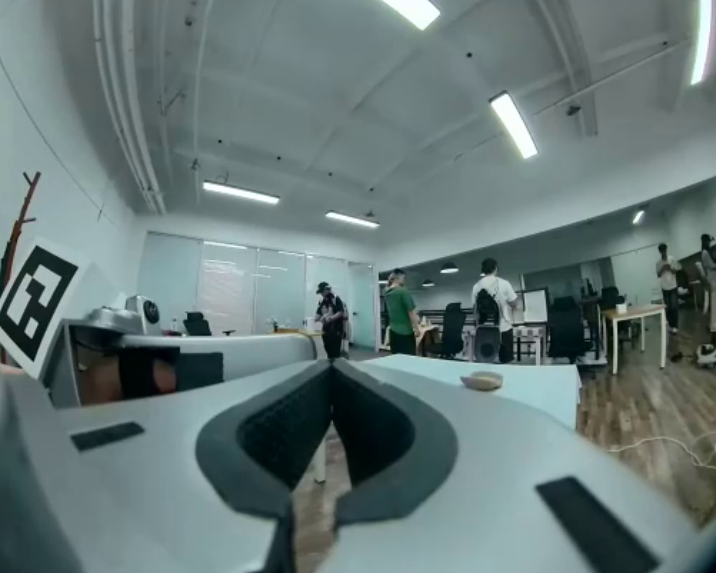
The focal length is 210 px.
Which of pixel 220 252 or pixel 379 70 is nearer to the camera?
pixel 379 70

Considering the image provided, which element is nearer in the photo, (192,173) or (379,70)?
(379,70)

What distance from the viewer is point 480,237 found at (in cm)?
377.6

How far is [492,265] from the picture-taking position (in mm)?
2540

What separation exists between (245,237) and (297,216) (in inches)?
52.43

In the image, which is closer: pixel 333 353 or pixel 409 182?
pixel 333 353

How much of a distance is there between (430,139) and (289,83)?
2273 millimetres

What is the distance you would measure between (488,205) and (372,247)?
3.148 m

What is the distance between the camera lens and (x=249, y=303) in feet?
12.668

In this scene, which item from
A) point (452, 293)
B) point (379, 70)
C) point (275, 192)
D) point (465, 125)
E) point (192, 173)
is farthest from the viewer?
point (452, 293)

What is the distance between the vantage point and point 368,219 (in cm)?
412.7

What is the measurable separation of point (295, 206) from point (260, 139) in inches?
76.61

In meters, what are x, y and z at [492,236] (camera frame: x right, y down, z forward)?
(2.472, -0.847, 3.609)

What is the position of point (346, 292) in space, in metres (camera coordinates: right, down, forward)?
(-0.278, 0.145, 5.332)

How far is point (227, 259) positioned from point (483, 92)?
4932mm

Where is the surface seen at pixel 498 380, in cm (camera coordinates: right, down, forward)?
(58.2, 39.9, 81.2)

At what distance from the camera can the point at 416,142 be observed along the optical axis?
304.9 centimetres

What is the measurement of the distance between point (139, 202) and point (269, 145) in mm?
2682

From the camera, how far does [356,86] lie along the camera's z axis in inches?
78.10

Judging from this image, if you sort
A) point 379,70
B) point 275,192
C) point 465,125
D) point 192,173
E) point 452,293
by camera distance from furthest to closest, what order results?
1. point 452,293
2. point 275,192
3. point 192,173
4. point 465,125
5. point 379,70

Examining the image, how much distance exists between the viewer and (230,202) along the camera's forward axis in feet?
12.098

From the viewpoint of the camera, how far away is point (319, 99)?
2132mm

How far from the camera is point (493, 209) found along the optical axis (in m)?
3.541
